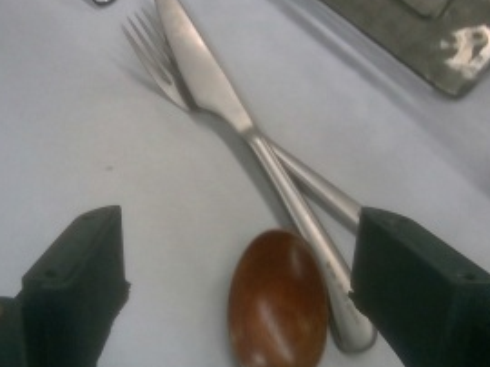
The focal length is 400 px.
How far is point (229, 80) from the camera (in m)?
0.21
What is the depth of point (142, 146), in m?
0.21
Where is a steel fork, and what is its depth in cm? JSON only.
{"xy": [149, 42], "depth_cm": 23.4}
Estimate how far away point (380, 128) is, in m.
0.21
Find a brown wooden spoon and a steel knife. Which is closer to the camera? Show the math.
Brown wooden spoon: pixel (276, 309), depth ≈ 16.0 cm
Steel knife: pixel (209, 80), depth ≈ 20.6 cm
Comparison: 16.0 < 20.6
Closer: brown wooden spoon
